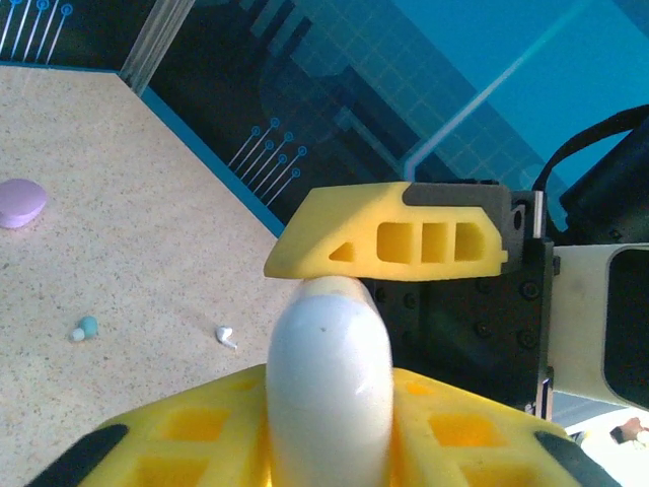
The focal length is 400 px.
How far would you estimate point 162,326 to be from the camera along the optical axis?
44.6 centimetres

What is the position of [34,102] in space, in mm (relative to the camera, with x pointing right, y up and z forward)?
(-395, 191, 533)

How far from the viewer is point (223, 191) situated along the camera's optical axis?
2.324ft

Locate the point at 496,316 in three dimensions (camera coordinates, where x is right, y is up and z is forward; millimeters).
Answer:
(58, -25, 133)

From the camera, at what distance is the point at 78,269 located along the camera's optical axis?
0.421 meters

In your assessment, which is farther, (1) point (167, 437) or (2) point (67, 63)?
(2) point (67, 63)

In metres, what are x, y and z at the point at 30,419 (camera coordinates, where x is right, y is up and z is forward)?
(-0.233, -0.140, 0.311)

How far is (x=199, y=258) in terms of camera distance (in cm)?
55.7

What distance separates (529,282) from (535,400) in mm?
37

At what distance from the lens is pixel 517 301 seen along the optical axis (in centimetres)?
12.7

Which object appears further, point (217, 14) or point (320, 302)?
point (217, 14)

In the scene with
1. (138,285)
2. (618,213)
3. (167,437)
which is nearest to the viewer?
(167,437)

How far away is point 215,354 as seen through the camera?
47.0 centimetres

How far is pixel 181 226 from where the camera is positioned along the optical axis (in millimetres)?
573

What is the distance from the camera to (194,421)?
2.62 inches

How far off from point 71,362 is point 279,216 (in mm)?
449

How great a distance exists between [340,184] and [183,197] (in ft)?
0.909

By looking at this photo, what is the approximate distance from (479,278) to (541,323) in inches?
0.94

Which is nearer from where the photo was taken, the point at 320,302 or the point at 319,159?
the point at 320,302

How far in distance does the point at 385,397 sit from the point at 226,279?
526mm

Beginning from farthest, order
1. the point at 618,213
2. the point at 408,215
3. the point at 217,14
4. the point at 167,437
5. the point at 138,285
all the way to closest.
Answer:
the point at 217,14
the point at 138,285
the point at 618,213
the point at 408,215
the point at 167,437

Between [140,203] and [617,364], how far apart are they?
1.835 feet

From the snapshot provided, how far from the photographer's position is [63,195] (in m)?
0.469
